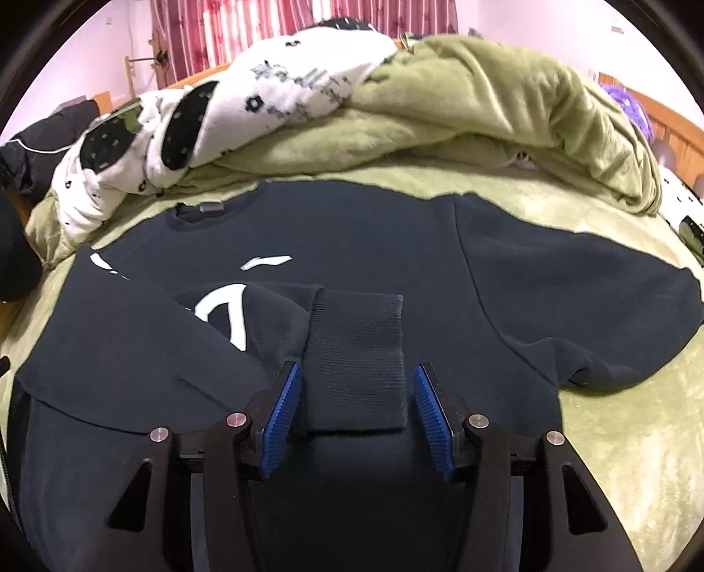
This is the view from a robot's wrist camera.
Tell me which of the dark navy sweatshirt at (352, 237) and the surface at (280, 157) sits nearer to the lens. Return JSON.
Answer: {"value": "dark navy sweatshirt at (352, 237)"}
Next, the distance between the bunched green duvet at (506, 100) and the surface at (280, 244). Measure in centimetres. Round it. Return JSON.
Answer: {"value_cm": 37}
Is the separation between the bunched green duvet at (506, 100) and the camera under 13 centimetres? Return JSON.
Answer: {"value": false}
